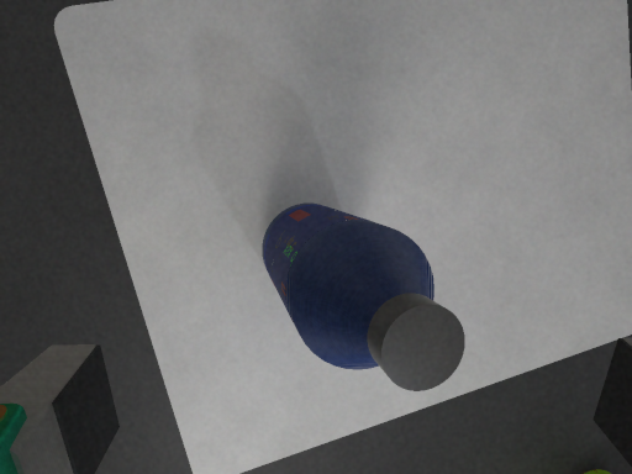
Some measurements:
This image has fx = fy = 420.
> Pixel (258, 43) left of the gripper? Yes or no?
Yes.
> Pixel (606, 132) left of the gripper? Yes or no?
No.
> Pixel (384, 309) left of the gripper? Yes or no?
No.
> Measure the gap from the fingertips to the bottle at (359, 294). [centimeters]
Roughly 6.9 centimeters.
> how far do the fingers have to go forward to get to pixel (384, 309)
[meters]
Roughly 0.051 meters.
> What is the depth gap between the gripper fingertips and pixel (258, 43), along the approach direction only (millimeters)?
Roughly 238 millimeters.
